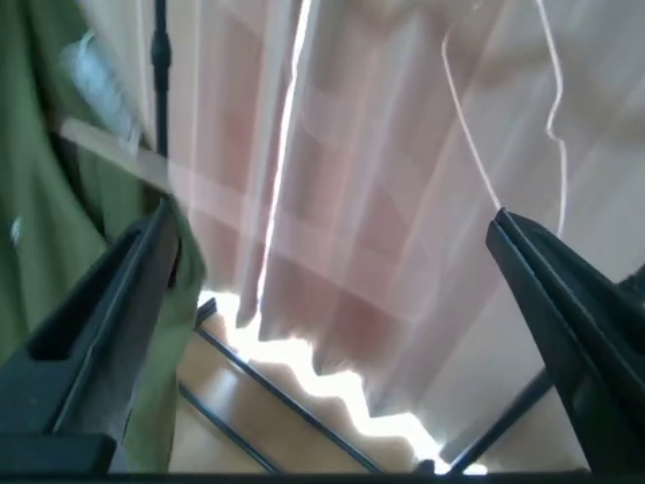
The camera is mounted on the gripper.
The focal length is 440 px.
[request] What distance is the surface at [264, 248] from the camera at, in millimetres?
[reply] 1014 millimetres from the camera.
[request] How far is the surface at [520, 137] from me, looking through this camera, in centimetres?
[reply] It's 63.0 centimetres away.
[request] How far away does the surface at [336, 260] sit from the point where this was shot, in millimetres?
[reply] 924 millimetres, roughly.
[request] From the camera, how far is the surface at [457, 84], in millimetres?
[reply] The camera is 618 millimetres from the surface at [457, 84].
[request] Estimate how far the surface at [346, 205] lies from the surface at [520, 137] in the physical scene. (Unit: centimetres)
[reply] ~31.8 centimetres
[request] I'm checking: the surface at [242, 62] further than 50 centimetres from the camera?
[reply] Yes
